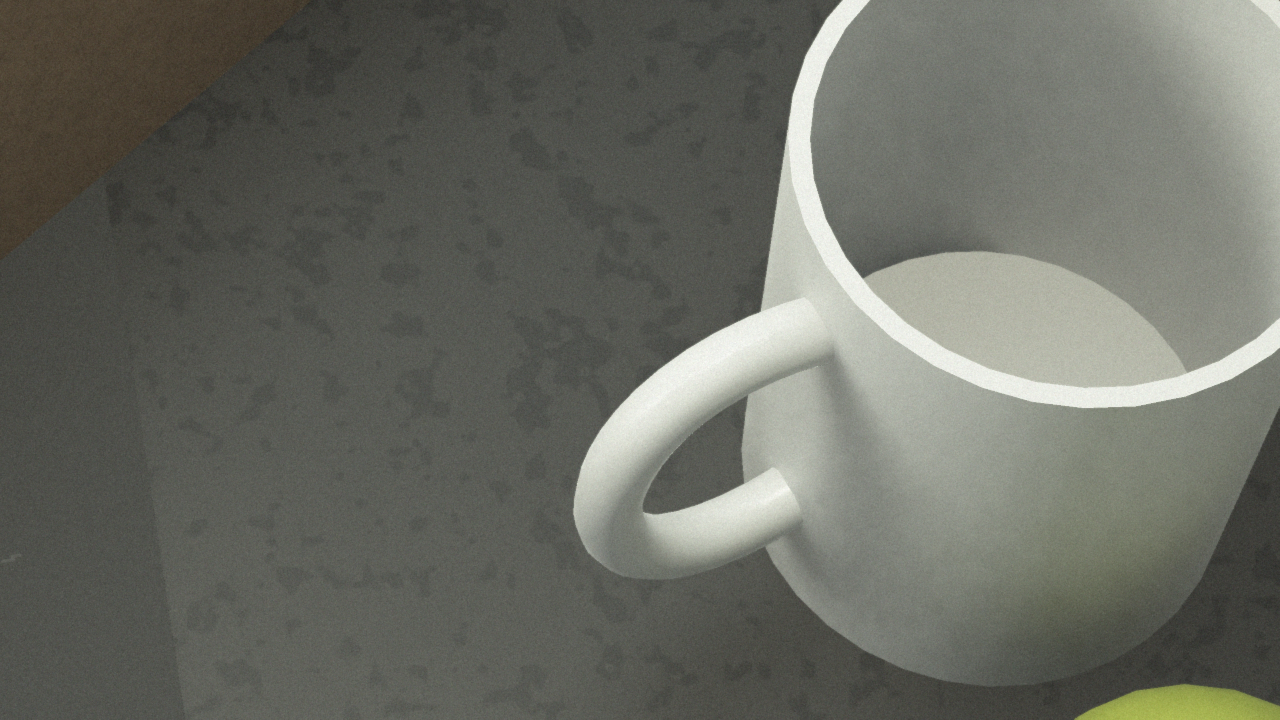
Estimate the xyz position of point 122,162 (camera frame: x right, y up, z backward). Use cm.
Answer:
(-8.7, 3.3, -58.3)

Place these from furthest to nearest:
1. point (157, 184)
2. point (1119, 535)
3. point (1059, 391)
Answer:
point (157, 184) > point (1119, 535) > point (1059, 391)

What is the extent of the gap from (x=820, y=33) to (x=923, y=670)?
4.48 inches

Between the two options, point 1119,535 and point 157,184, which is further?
point 157,184

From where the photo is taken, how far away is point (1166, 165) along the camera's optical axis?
53.5cm

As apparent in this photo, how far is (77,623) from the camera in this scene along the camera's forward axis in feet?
1.783

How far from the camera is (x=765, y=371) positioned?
0.475 metres

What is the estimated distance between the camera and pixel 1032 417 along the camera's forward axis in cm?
46.3

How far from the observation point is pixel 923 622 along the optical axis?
529 mm

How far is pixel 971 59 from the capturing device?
522mm

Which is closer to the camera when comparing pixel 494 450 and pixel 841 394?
pixel 841 394

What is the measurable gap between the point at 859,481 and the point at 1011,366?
0.240 ft

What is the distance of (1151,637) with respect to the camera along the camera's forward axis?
0.550 metres

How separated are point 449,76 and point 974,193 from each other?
95 millimetres

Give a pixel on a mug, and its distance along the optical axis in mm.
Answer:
(1017,259), 577 mm

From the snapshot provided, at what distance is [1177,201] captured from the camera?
540 mm

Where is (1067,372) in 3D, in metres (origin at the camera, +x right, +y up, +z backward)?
(0.070, -0.002, -0.567)

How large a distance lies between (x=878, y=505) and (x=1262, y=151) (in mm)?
77
